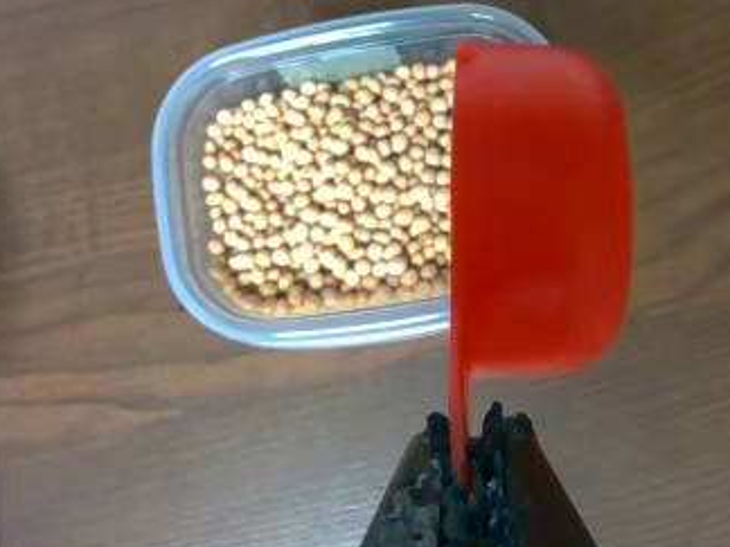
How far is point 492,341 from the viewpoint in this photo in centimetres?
9.4

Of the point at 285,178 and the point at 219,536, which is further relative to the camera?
the point at 219,536

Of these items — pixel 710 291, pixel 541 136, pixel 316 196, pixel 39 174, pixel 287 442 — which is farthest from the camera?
pixel 39 174

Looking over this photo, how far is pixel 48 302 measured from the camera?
36.7cm

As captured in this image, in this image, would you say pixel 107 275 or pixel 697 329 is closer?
pixel 697 329

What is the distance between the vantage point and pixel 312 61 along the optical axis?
11.22 inches

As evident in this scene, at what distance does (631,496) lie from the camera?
0.314 metres

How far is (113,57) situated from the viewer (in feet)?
1.209

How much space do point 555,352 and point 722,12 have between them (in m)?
0.293

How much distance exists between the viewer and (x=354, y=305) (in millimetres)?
282

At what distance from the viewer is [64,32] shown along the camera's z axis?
1.227 feet

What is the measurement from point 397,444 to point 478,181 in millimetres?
258

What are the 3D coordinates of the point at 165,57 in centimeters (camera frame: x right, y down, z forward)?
(-9.6, -10.6, 36.4)

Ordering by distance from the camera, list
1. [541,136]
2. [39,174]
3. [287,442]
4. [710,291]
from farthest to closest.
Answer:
[39,174] > [287,442] > [710,291] > [541,136]

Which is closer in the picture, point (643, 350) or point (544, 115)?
point (544, 115)

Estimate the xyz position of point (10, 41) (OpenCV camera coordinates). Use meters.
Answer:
(-0.176, -0.117, 0.379)

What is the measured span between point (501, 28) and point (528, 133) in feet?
0.617

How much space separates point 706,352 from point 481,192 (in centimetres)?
26.3

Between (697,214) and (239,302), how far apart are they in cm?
20.1

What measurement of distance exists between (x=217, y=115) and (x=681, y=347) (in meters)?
0.220

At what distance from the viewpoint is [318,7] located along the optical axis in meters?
0.351

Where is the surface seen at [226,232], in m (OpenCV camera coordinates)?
(-0.053, -0.016, 0.294)

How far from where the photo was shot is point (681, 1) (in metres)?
0.320
